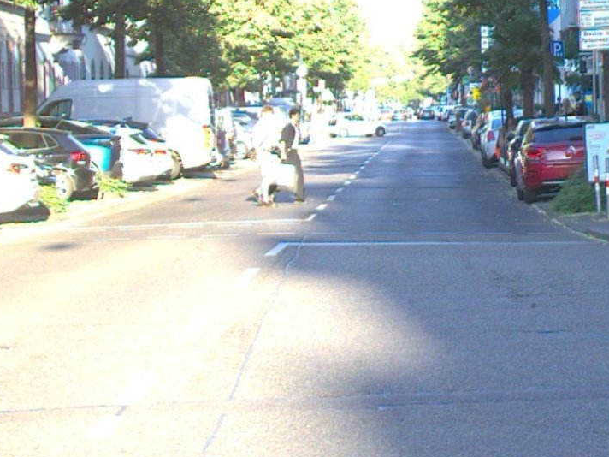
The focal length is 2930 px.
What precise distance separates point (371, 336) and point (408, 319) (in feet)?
5.11

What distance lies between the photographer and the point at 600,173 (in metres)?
46.4

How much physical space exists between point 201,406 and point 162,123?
4981 centimetres

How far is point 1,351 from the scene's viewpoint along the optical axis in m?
18.3

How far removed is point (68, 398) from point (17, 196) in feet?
94.7

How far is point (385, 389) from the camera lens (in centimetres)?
1563

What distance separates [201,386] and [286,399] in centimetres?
67

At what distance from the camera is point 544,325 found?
2010cm

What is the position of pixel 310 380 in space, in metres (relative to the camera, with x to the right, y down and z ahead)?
(0.03, 0.84, 16.31)

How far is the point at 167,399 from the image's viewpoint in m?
15.3

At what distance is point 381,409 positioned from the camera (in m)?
14.7

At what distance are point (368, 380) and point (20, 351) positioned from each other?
3.01 meters

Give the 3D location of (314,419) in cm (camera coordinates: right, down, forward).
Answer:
(5, 92, 1424)

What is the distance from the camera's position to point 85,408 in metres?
14.9

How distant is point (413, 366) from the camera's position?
55.4ft

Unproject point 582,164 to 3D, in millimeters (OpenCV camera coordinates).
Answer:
(4923, -1122, 51619)

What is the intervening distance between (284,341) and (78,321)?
249 centimetres

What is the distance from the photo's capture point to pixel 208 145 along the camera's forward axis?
7568 centimetres
